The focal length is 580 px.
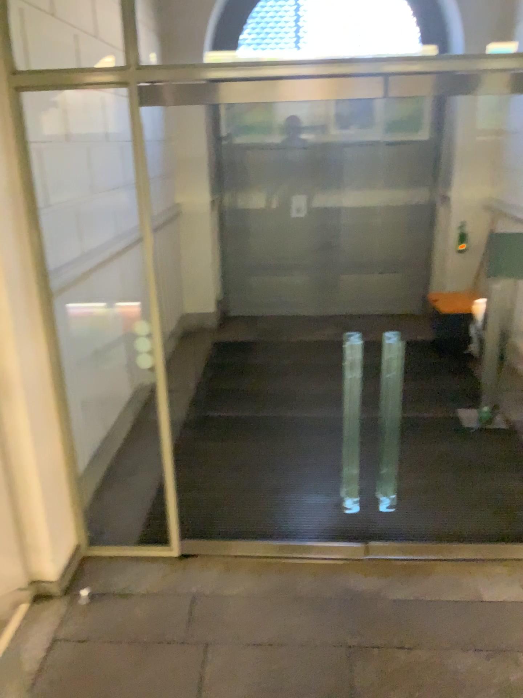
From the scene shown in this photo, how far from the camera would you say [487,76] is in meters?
2.88

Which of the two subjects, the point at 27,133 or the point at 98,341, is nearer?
the point at 27,133

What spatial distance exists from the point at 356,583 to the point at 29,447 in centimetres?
213

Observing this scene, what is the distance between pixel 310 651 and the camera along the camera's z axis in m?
3.15

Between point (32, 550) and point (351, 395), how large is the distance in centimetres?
214

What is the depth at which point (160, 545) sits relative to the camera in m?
3.94

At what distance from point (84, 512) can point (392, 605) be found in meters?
2.25

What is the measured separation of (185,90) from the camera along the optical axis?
298 cm

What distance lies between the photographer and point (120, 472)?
4891mm

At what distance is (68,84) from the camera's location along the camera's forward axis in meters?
2.99

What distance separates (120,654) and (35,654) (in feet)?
4.56

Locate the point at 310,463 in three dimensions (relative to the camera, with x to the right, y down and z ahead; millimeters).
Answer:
(426, 1038, 4969)

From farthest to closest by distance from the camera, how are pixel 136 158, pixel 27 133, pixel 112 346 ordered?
pixel 112 346 > pixel 27 133 > pixel 136 158

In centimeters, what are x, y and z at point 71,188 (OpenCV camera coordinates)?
(-131, -106, 405)

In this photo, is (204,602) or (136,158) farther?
(204,602)

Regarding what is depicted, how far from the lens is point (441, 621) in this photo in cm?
332

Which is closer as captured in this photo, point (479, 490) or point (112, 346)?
point (479, 490)

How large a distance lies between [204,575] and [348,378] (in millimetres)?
1562

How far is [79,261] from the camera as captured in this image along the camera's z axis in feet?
13.9

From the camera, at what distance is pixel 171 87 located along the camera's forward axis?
117 inches

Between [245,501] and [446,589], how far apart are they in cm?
157

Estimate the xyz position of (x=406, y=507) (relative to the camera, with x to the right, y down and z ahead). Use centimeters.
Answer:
(109, 124, 436)

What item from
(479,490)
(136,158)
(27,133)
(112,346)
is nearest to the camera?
(136,158)
